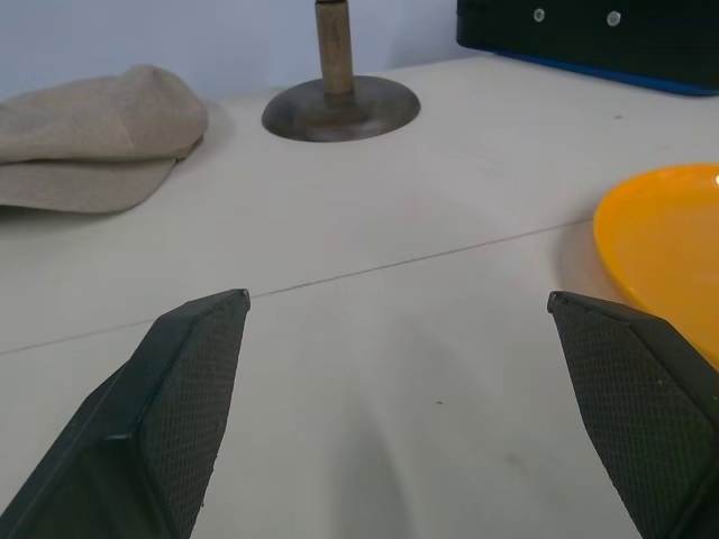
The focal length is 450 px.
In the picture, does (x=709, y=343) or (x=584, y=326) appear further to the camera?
(x=709, y=343)

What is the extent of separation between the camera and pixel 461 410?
17.9 centimetres

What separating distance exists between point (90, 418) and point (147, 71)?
0.39 metres

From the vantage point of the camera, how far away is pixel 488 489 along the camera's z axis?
153 millimetres

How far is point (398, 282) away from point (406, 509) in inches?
4.72

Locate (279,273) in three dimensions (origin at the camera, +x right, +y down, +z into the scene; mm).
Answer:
(-47, 1, 258)

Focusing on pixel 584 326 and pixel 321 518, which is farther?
pixel 321 518

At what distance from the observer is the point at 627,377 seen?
0.07 m

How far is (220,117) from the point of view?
46.3 cm

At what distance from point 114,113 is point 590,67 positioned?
18.49 inches

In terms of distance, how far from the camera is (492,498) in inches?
5.91

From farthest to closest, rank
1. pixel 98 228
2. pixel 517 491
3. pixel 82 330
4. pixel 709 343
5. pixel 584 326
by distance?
pixel 98 228
pixel 82 330
pixel 709 343
pixel 517 491
pixel 584 326

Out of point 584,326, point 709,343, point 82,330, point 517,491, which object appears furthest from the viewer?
point 82,330

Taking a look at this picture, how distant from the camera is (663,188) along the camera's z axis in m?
0.28

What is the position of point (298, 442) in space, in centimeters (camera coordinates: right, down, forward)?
(-2.4, 6.8, 17.3)

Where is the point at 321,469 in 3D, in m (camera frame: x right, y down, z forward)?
(-0.014, 0.075, 0.165)

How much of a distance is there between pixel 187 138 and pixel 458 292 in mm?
274

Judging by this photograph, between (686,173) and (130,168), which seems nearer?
(686,173)

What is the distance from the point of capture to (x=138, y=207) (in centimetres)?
33.0

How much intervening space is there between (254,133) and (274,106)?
0.05 meters

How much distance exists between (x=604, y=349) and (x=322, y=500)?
0.12 m

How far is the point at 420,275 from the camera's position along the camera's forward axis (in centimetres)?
24.8

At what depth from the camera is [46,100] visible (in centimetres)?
37.4
